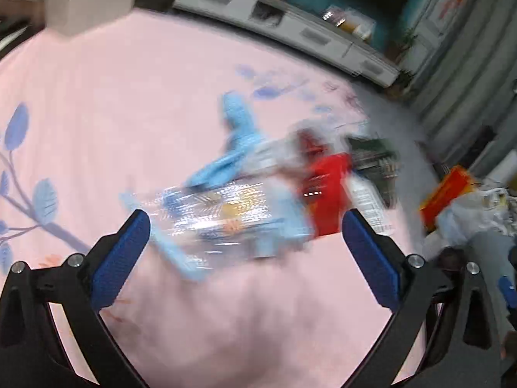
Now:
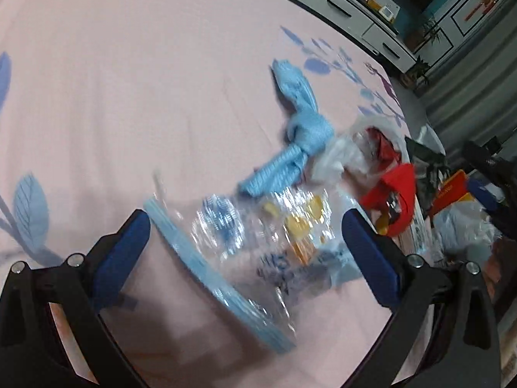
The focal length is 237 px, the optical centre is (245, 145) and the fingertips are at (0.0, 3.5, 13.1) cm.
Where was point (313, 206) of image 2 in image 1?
[250, 194]
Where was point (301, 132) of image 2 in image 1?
[238, 141]
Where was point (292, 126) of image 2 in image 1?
[230, 137]
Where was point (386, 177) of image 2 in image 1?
[317, 167]
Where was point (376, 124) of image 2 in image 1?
[308, 126]
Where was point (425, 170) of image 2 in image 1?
[373, 160]
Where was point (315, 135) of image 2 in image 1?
[248, 142]
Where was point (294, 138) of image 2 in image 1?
[234, 146]
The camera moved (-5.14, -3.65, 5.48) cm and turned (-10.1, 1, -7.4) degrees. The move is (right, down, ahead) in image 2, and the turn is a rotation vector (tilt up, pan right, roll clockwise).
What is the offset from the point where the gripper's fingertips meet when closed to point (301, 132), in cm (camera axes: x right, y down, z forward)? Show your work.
Same point in image 1: (238, 141)
Lens distortion: small
Without the rotation = (238, 141) rotated by (10.1, -1, 7.4) degrees = (237, 98)
Shift in x = 237 - 301 = -64 px
Pixels from centre = 237 - 245 = -8 px
Depth = (focal length * move right - pixels from centre * move ahead) / shift = (237 * (-5.14) - (-8) * 5.48) / (-64) = (-1218.18 - (-43.84)) / (-64) = -1174.34 / (-64) = 18.3 cm
Right of the camera: about 4.5 cm
Down from the camera: about -1.0 cm
Offset = (right, down, depth) - fingertips = (4.5, -1.0, 18.3) - (0.0, 3.5, 13.1) = (4.5, -4.5, 5.2) cm
If I closed now, would that point be between the fingertips? no
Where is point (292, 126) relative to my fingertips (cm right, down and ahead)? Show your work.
Same point in image 1: (230, 137)
Lens distortion: small
Without the rotation = (230, 137) rotated by (10.1, -1, 7.4) degrees = (229, 92)
Shift in x = 229 - 292 = -63 px
Pixels from centre = 229 - 245 = -16 px
Depth = (focal length * move right - pixels from centre * move ahead) / shift = (237 * (-5.14) - (-16) * 5.48) / (-63) = (-1218.18 - (-87.68)) / (-63) = -1130.5 / (-63) = 17.9 cm
Right of the camera: about 3.7 cm
Down from the camera: about -1.5 cm
Offset = (right, down, depth) - fingertips = (3.7, -1.5, 17.9) - (0.0, 3.5, 13.1) = (3.7, -5.0, 4.8) cm
If I closed now, would that point be between the fingertips? no
